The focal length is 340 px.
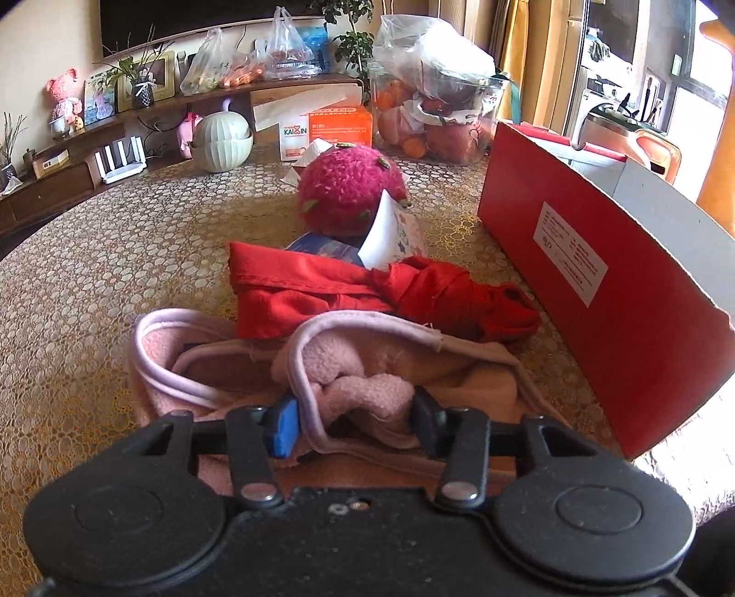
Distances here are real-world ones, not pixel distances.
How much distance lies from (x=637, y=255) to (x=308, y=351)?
0.18 meters

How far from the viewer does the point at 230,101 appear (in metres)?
1.28

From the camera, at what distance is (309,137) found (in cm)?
42.5

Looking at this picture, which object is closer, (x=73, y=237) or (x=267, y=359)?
(x=267, y=359)

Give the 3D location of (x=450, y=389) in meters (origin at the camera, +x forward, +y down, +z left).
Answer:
(0.153, 0.035, -0.041)

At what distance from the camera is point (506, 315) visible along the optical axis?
0.628 ft

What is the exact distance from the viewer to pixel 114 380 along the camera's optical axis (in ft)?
0.61

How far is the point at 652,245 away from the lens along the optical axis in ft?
0.42

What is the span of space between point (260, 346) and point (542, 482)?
0.395ft

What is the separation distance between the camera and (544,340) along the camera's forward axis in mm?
225

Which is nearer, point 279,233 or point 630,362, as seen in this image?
point 630,362

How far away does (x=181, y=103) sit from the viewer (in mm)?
1152

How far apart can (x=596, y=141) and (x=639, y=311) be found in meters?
0.40

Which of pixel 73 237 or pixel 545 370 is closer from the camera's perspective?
pixel 545 370

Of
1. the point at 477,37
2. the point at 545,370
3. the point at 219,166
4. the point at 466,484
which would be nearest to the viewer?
the point at 466,484

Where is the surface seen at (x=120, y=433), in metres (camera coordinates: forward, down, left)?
(0.160, 0.073, 0.145)

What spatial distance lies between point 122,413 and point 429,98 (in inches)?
20.02

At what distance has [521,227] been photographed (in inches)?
10.31

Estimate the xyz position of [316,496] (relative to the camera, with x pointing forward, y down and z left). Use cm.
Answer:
(6.3, 3.8, 0.9)

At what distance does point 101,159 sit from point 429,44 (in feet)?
5.60

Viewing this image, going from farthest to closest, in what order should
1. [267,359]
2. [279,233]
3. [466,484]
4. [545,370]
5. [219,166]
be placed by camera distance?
[219,166]
[279,233]
[545,370]
[267,359]
[466,484]

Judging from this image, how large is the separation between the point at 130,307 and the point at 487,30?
6.046 feet

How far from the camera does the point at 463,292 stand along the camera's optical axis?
0.18m
